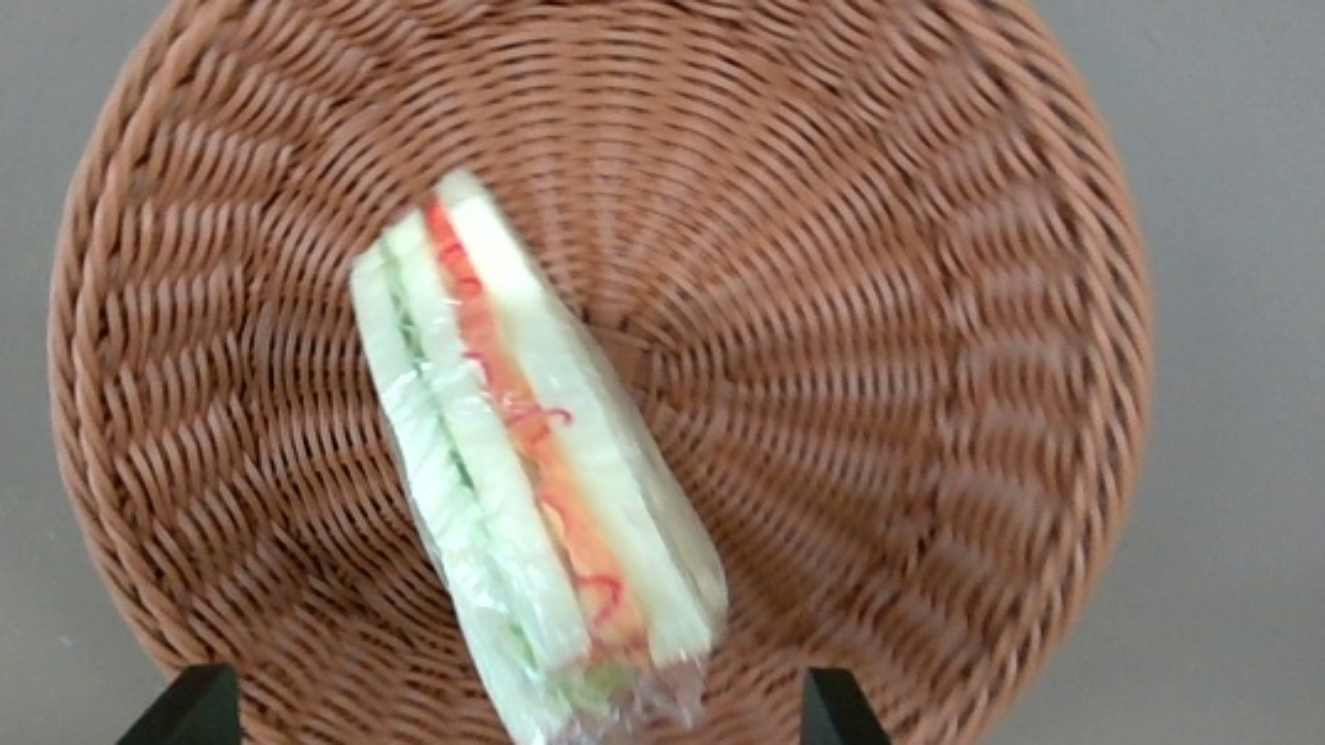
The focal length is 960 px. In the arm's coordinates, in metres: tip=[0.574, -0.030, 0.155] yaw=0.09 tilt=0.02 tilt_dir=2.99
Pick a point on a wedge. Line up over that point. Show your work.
Wedge: at (536, 497)
Where the gripper would land: (542, 599)
Offset right in the image ≈ -0.002 m
Offset up in the image ≈ 0.017 m
Image right, in the arm's axes = (cos(yaw), sin(yaw)) = (cos(0.09), sin(0.09)) = (0.996, 0.090)
Image up, in the arm's axes = (-sin(yaw), cos(yaw)) = (-0.090, 0.996)
Move = offset right × image right + offset up × image up = -0.002 × (0.996, 0.090) + 0.017 × (-0.090, 0.996) = (-0.004, 0.017) m
Target = tip + move = (0.574, -0.030) + (-0.004, 0.017) = (0.570, -0.013) m
Distance to move = √((-0.004)² + 0.017²) = 0.017 m
Lined up already (within 0.02 m)? 0.017 < 0.02, so yes
